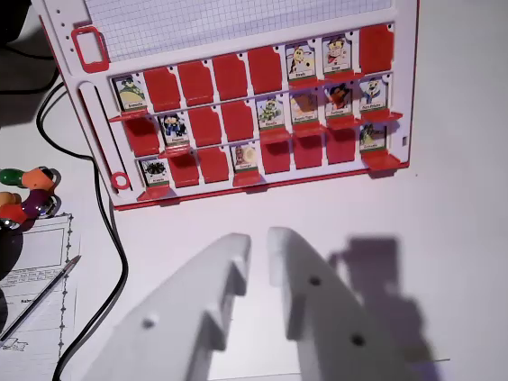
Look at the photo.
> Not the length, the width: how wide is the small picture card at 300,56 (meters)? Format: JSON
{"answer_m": 0.024}
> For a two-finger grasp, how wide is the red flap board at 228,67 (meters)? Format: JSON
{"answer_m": 0.027}
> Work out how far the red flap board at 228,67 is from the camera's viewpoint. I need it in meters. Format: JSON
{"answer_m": 0.273}
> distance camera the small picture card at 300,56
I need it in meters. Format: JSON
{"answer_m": 0.273}
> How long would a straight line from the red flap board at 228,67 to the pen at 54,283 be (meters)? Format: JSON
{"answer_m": 0.278}
